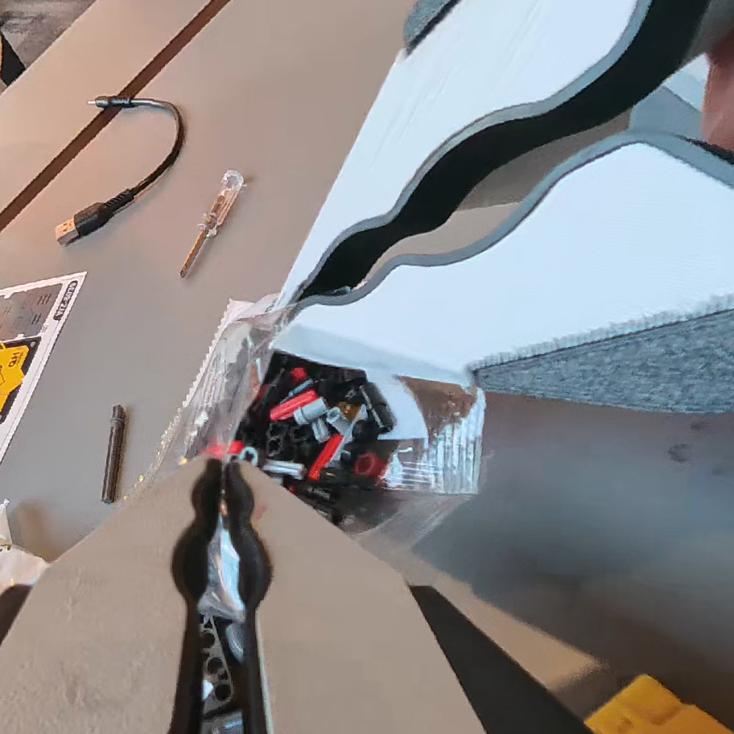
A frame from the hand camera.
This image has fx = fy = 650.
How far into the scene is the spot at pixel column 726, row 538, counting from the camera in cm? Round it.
Maybe 16 cm.

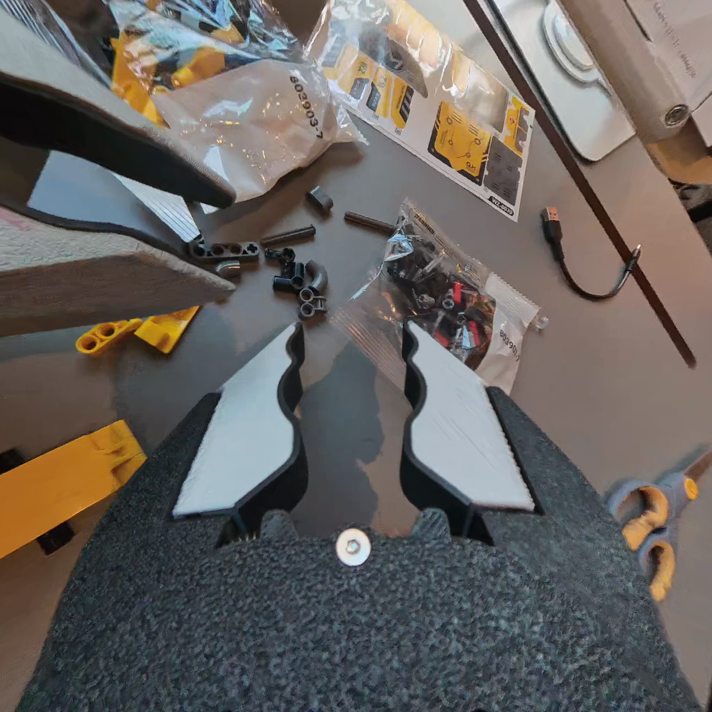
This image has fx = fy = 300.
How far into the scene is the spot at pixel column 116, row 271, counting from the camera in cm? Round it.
Maybe 6 cm.

